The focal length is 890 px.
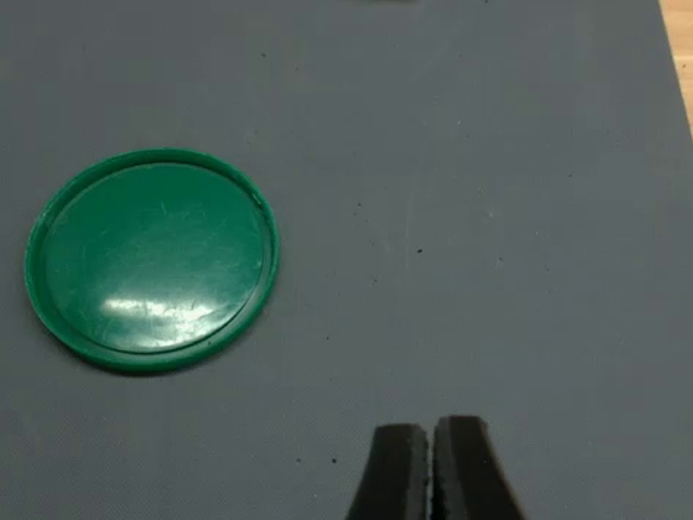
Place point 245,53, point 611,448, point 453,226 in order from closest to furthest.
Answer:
point 611,448 < point 453,226 < point 245,53

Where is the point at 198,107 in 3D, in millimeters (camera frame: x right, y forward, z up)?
(-59, 355, 60)

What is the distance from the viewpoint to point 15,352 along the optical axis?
1.004 feet

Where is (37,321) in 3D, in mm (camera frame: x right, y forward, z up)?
(-105, 311, -21)

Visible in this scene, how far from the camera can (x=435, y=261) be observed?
12.65 inches

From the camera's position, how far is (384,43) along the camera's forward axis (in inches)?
14.63

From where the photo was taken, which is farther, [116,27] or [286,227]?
[116,27]

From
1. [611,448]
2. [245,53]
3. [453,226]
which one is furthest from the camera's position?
[245,53]

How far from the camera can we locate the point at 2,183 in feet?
1.109

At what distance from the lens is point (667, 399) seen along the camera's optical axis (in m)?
0.295

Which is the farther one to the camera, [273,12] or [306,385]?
[273,12]

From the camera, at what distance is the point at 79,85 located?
360 mm

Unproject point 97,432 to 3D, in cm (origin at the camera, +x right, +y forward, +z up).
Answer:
(-8.0, 29.2, -5.5)

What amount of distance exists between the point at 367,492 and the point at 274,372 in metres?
0.158

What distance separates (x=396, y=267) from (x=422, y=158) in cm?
4.9

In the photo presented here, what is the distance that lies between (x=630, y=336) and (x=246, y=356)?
0.132 metres

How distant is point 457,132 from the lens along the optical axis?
13.73 inches

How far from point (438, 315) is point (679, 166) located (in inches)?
4.52

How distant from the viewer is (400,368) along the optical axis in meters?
0.302

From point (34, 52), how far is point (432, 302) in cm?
19.4

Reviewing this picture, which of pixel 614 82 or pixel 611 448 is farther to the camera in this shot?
pixel 614 82

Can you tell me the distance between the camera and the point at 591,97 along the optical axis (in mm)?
357

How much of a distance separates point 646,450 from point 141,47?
249 mm
